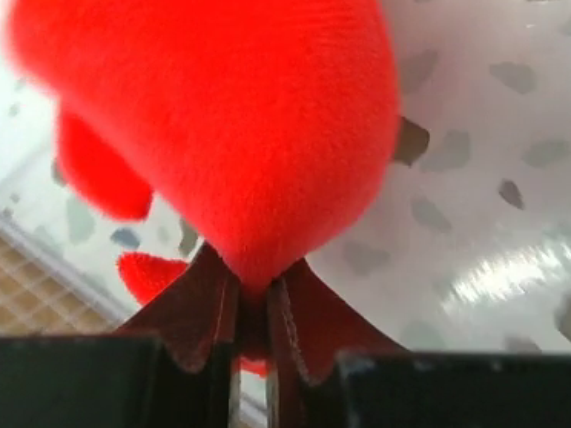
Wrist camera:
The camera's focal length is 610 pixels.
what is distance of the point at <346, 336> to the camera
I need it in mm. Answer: 82 millimetres
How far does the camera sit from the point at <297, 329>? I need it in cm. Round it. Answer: 8 centimetres
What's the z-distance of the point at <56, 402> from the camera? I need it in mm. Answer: 33 millimetres
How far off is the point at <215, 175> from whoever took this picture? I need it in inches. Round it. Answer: 4 inches
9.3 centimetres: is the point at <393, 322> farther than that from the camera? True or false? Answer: True
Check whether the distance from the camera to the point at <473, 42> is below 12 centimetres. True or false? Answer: False
